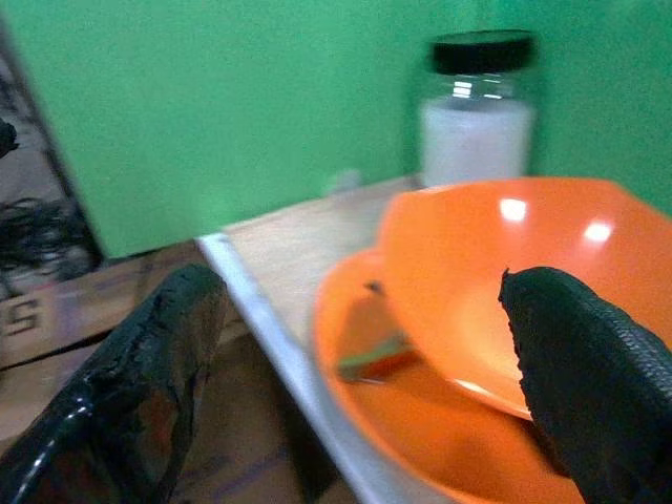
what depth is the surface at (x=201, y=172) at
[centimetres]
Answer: 41.7 centimetres
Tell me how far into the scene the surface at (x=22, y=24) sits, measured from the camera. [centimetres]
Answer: 32.3 centimetres
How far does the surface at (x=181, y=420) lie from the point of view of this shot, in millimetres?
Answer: 72 millimetres
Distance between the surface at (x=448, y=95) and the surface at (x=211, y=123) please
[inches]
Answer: 8.9 inches
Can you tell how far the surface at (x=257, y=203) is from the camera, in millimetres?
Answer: 452 millimetres
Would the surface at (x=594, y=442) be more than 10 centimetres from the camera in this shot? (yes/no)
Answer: no
